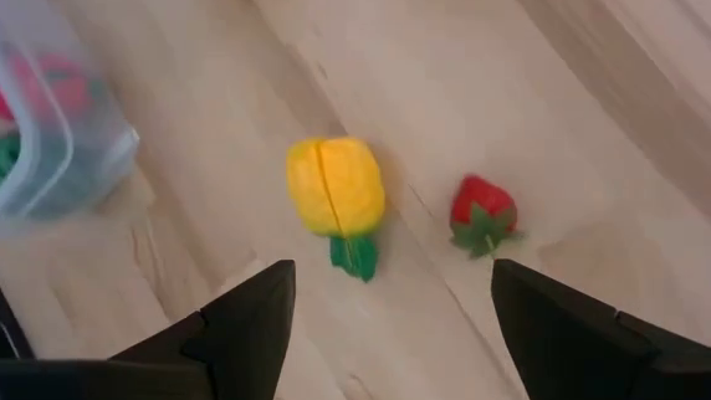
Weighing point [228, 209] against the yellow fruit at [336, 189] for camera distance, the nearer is the yellow fruit at [336, 189].
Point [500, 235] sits 0.187 m from the camera.
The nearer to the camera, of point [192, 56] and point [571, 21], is point [571, 21].
